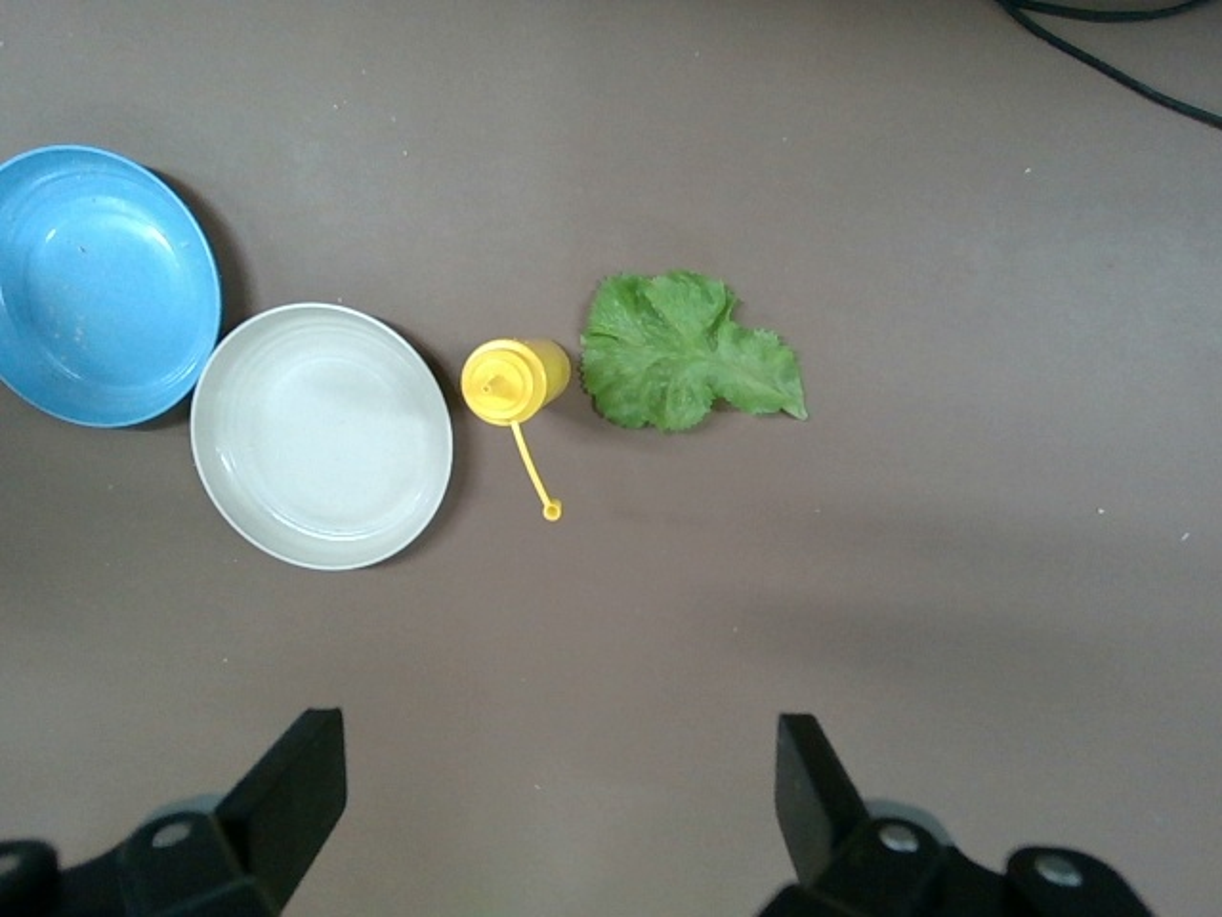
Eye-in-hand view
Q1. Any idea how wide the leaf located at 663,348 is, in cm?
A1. About 14.3 cm, judging by the image.

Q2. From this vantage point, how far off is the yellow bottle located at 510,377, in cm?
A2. Close to 39.1 cm.

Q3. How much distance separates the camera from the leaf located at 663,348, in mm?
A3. The depth is 520 mm.

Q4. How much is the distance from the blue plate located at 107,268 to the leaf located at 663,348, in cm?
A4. They're about 41.8 cm apart.

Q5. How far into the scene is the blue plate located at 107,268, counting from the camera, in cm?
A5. It's roughly 54.6 cm from the lens.

